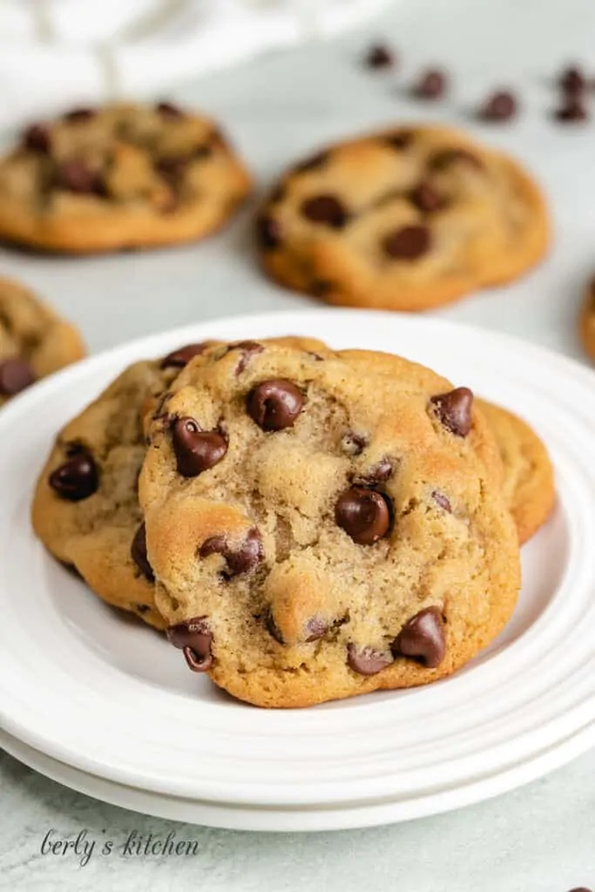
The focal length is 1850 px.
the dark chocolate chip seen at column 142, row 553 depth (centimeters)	36.3
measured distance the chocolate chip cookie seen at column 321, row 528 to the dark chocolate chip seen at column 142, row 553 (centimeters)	3.6
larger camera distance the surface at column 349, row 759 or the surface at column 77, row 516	surface at column 77, row 516
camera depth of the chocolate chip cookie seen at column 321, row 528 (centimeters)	35.8
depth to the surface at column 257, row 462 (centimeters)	36.1
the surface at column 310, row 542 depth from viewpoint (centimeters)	35.7
